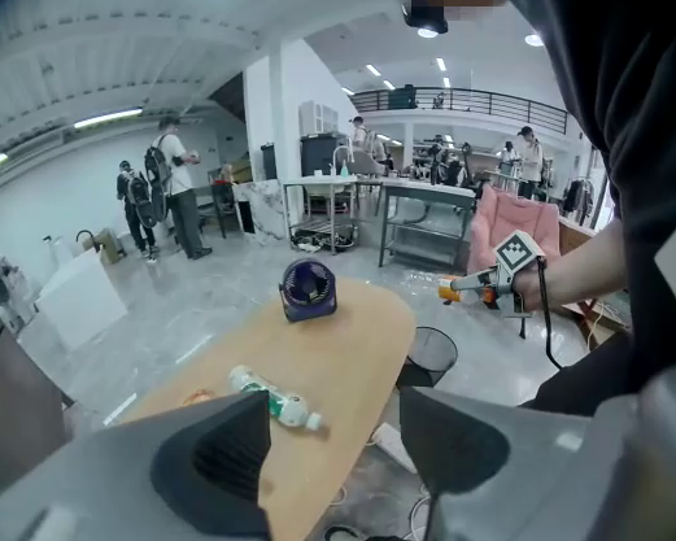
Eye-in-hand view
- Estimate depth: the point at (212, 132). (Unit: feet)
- 13.1 feet.
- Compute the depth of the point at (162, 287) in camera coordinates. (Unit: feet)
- 5.4 feet.
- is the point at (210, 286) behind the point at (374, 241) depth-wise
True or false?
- False.
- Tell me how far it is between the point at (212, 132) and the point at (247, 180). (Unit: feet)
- 9.1 feet.
